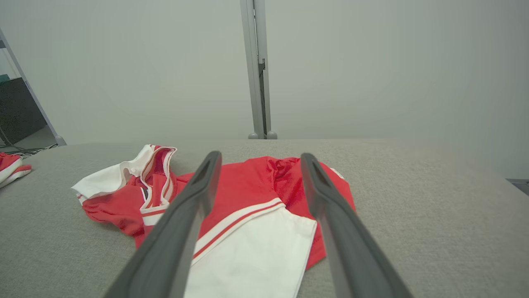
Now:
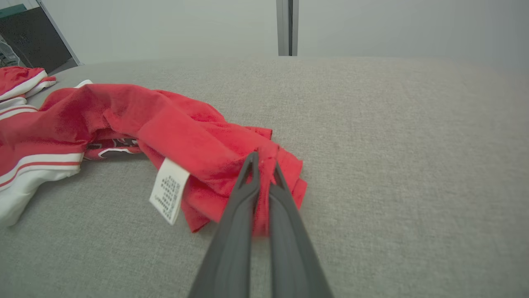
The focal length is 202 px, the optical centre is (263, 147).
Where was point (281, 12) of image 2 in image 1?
[254, 96]
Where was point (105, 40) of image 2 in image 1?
[86, 116]
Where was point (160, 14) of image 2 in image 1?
[144, 96]
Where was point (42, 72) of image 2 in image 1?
[18, 160]
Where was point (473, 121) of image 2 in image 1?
[421, 212]
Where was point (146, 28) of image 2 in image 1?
[130, 107]
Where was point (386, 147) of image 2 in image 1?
hidden
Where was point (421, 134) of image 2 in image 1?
[379, 231]
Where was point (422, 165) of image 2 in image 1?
hidden
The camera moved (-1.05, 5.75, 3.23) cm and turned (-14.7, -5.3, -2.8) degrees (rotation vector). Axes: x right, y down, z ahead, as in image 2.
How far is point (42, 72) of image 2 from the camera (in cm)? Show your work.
Match in image 1: (18, 160)
Lens distortion: too large to triangulate
Estimated depth ≈ 41.4 cm
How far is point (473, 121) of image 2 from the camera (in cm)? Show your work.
Match in image 1: (421, 212)
Lens distortion: too large to triangulate
Estimated depth ≈ 21.1 cm
